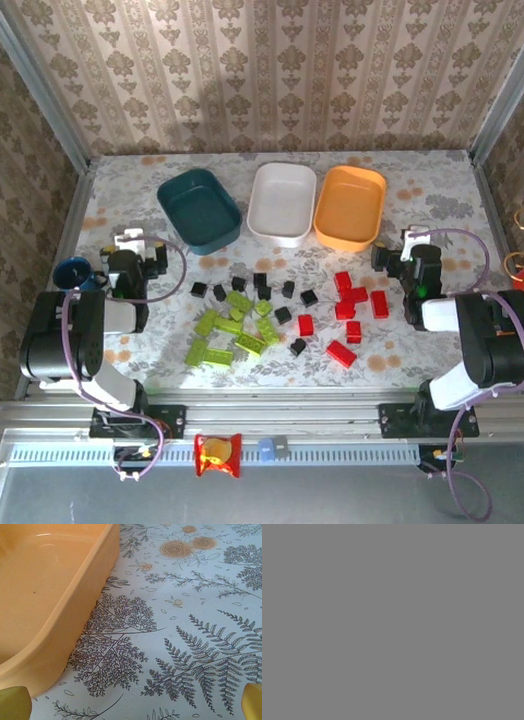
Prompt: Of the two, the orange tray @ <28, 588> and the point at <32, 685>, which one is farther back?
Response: the orange tray @ <28, 588>

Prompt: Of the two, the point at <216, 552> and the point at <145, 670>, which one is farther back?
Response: the point at <216, 552>

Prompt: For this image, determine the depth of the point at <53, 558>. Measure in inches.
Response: 10.4 in

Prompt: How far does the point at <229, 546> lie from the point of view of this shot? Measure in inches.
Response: 10.7 in

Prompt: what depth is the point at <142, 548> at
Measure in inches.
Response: 10.9 in

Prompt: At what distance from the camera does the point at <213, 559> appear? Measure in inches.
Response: 10.1 in

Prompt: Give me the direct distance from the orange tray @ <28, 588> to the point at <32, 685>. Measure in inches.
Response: 5.2 in

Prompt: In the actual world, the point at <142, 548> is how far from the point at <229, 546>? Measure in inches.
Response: 4.5 in

